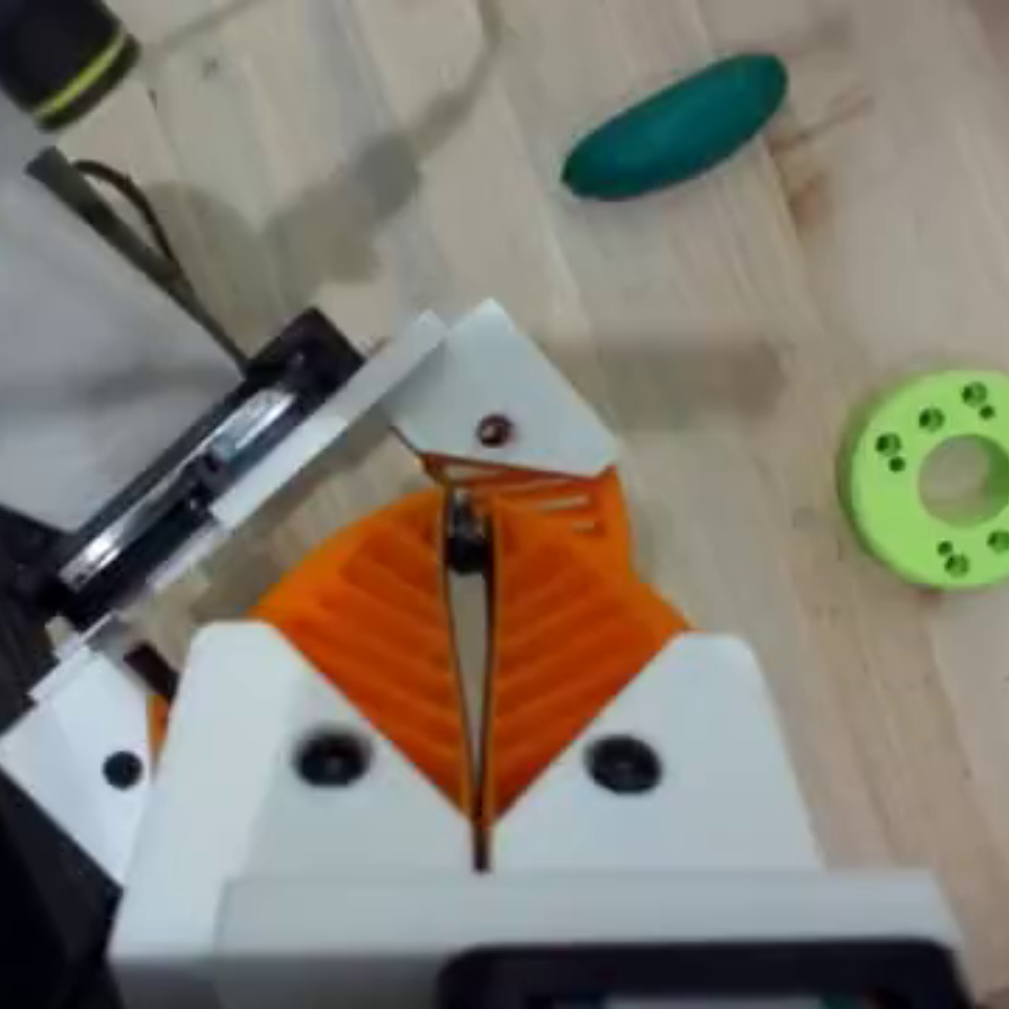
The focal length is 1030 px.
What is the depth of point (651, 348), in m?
0.42
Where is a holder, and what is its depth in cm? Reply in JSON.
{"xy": [197, 480], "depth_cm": 24.4}
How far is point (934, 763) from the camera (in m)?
0.44
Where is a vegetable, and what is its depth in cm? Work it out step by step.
Location: (676, 127)
Endpoints: (570, 190), (788, 75)
Apparent size = sqrt((788 - 570)^2 + (190 - 75)^2) = 246 px
Physical size ≈ 9.1 cm
Distance = focal length * physical size / apparent size = 1030 * 9.1 / 246 = 38.1 cm
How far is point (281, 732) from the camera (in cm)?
14.2
